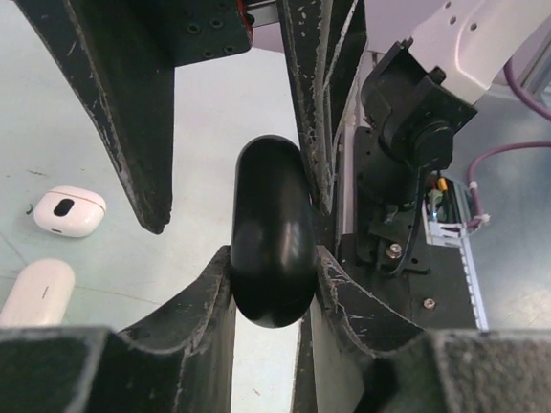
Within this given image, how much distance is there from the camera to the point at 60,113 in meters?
0.460

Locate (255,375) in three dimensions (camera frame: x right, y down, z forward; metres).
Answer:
(-0.014, 0.123, 0.301)

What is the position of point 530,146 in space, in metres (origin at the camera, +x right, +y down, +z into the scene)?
(0.339, -0.079, 0.534)

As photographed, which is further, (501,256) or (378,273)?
(501,256)

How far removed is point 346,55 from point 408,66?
0.200 m

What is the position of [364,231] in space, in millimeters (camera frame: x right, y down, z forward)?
(85, 24, 387)

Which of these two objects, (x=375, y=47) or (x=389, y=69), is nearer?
(x=389, y=69)

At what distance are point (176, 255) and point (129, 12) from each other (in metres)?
0.241

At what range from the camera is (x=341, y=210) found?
1.383ft

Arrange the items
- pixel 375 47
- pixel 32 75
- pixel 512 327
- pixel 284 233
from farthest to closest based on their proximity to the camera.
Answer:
1. pixel 375 47
2. pixel 32 75
3. pixel 512 327
4. pixel 284 233

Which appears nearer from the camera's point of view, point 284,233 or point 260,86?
point 284,233

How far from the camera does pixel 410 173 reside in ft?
1.230

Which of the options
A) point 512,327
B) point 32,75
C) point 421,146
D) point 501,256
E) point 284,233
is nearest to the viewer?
point 284,233

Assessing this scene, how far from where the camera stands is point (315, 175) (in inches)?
5.07

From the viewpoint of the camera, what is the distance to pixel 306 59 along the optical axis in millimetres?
116

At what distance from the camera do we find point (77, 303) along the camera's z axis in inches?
12.57

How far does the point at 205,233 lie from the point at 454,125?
233 mm

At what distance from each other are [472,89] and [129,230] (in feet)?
1.005

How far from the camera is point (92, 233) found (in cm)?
36.3

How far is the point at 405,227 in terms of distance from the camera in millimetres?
396

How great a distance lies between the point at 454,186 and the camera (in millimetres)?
455

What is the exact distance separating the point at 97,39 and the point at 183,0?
40 millimetres

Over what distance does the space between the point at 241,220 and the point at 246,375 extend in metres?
0.215
